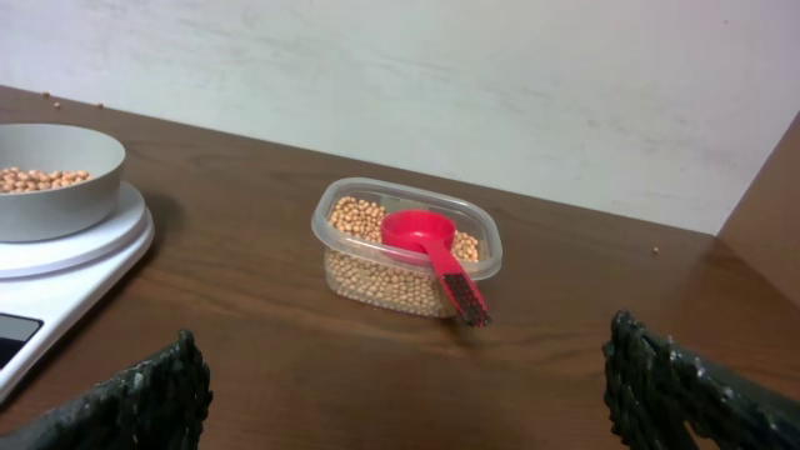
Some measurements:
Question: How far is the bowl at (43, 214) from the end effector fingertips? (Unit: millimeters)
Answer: Something like 291 mm.

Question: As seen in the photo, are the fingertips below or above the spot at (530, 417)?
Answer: In the photo, the fingertips are above the spot at (530, 417).

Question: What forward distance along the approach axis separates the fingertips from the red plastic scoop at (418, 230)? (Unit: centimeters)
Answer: It's 25.4 cm.

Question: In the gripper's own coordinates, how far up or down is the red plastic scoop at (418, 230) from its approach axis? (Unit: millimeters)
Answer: The gripper should go 85 mm down.

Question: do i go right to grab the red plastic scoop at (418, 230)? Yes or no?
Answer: Yes

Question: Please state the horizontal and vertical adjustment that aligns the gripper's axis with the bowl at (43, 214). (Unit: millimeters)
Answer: Shift 234 mm left and 34 mm down.

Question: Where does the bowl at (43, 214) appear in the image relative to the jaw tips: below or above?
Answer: In the image, the bowl at (43, 214) is above the jaw tips.

